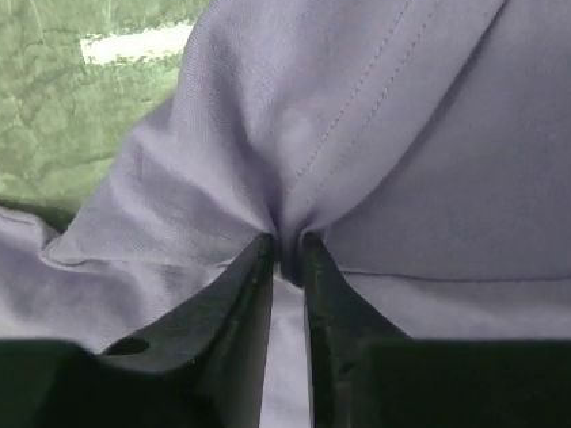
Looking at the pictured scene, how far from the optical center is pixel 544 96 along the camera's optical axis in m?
0.122

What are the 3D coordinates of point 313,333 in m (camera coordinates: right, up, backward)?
(0.004, -0.018, -0.083)

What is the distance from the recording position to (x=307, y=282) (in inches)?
4.40

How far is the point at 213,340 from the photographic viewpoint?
8.0cm

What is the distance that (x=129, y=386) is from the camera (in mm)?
45

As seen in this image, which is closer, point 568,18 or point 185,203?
point 568,18

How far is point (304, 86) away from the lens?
13.5cm

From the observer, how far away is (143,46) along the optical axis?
147 millimetres

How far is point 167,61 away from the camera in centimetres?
14.7

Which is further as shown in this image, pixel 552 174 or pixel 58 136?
pixel 58 136

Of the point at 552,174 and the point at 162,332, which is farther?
the point at 552,174

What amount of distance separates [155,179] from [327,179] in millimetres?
53

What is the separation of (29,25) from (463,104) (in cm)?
12.4

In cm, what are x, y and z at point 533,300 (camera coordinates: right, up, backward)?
(6.6, -2.3, -14.1)

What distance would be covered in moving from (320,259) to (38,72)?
0.104 meters

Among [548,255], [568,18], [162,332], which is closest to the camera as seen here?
[162,332]

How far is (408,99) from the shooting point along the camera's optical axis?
0.423ft

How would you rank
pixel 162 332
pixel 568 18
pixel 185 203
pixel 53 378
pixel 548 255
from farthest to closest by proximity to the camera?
pixel 185 203 → pixel 548 255 → pixel 568 18 → pixel 162 332 → pixel 53 378

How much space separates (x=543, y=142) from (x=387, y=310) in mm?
63

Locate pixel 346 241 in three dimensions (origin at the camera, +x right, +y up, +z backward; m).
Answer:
(0.017, -0.008, -0.151)

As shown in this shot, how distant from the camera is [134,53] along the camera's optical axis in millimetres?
149

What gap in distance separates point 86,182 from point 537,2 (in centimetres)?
13.8

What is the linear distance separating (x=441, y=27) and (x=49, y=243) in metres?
0.143
